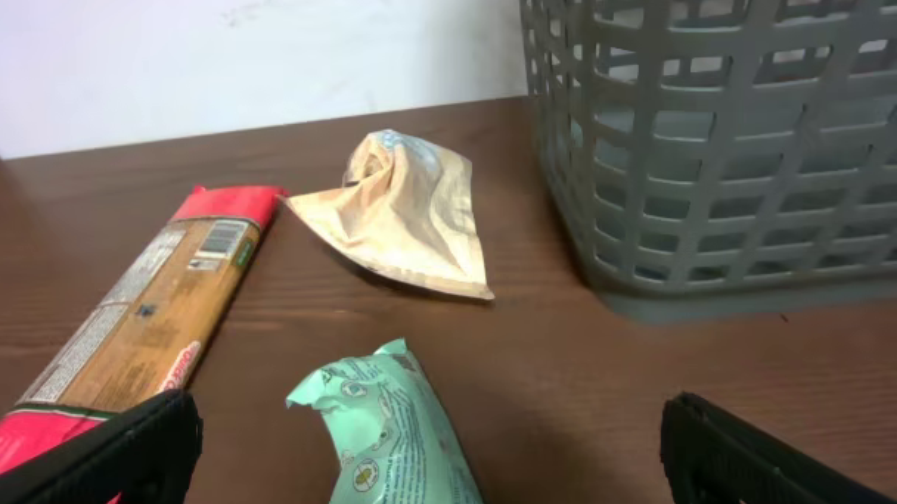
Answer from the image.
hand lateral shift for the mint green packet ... 10 millimetres to the left.
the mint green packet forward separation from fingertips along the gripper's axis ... 67 millimetres.
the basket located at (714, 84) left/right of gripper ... Right.
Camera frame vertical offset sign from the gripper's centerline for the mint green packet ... Down.
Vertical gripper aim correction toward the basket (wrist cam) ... Up.
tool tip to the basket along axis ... 134 millimetres.
